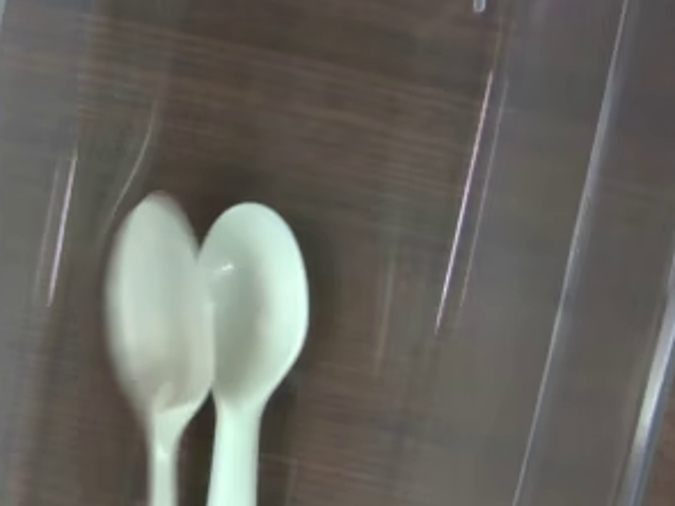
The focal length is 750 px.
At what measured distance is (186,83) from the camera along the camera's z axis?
21.1 centimetres

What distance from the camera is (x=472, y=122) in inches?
8.74

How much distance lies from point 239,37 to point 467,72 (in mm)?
66

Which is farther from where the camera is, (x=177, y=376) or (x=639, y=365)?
(x=639, y=365)

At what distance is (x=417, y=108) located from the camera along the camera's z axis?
0.220m

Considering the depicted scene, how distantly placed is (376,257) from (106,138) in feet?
0.281

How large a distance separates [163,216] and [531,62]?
114mm

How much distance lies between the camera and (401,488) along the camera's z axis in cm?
22.5

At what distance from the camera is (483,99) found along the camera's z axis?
22.2cm

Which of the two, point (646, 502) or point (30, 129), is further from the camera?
point (646, 502)

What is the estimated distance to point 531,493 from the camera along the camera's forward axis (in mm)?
230

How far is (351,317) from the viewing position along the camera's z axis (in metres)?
0.220

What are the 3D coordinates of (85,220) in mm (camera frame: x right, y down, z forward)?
(-74, -9, 209)

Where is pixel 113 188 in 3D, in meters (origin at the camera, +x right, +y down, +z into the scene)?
(-0.065, -0.019, 0.210)

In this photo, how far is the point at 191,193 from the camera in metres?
0.212

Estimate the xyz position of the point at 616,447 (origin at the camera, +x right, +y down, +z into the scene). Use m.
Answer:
(0.081, 0.058, 0.232)

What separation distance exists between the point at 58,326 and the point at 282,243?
0.232 ft

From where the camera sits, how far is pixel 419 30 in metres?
0.219

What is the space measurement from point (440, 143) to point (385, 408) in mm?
79

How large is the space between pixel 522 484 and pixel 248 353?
9.2 cm

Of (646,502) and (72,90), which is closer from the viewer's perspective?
(72,90)
